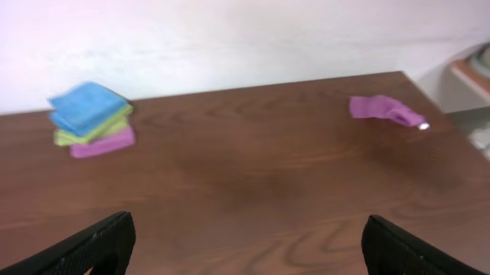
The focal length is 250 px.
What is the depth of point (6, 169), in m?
0.62
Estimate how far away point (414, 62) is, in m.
1.09
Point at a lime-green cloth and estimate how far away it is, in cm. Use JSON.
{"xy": [116, 122], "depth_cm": 67.9}
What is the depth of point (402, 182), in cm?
73.2
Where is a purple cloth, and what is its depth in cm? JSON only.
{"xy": [378, 106], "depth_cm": 86.7}
